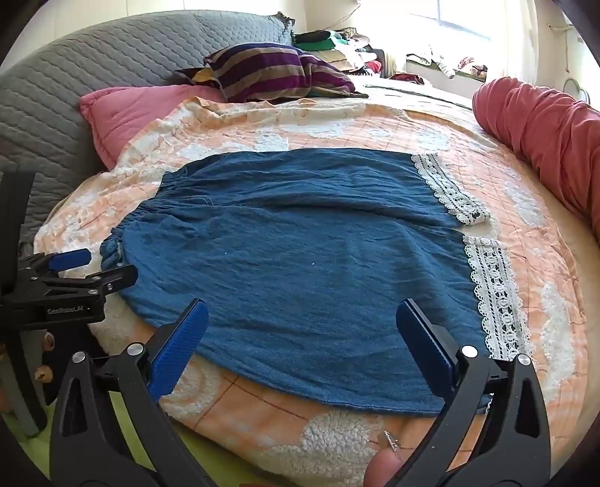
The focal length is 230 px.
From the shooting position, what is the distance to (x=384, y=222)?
0.251 m

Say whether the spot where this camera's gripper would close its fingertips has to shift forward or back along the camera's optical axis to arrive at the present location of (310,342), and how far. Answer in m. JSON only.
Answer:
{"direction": "forward", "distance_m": 0.027}

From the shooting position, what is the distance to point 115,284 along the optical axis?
5.24 inches

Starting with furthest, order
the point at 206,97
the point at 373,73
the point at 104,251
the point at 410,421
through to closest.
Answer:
the point at 373,73
the point at 206,97
the point at 104,251
the point at 410,421

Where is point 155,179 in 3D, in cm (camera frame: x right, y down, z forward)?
(-30.7, -12.9, 41.1)

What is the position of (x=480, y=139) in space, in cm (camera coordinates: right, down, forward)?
(53.0, -29.3, 47.0)

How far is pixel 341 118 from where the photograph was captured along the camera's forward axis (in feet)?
1.819

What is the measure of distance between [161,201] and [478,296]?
0.419 meters

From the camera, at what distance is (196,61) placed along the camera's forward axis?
73.5cm

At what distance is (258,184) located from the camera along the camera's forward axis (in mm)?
334

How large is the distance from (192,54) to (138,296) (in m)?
1.086

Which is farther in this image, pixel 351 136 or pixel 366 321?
pixel 351 136

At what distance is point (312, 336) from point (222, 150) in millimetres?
441

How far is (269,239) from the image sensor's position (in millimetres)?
241

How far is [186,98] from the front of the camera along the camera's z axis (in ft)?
1.940

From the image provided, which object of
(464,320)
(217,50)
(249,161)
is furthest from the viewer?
(217,50)

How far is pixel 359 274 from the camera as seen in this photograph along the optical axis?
199 millimetres

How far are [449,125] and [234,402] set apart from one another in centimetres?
81.2

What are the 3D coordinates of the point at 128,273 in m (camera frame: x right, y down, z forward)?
(-0.141, 0.028, 0.151)

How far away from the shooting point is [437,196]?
0.309m

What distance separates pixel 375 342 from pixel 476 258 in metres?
0.164

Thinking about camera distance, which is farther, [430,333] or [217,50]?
[217,50]

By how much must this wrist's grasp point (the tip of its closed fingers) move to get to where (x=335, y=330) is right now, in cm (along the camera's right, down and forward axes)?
(2.6, 3.2, 3.3)

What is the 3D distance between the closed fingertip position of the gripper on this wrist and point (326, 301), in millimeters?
58

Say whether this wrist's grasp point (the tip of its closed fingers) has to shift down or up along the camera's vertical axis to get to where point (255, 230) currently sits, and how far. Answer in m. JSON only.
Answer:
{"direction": "up", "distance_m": 0.046}

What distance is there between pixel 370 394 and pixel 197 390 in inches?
5.12

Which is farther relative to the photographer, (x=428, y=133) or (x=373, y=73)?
(x=373, y=73)
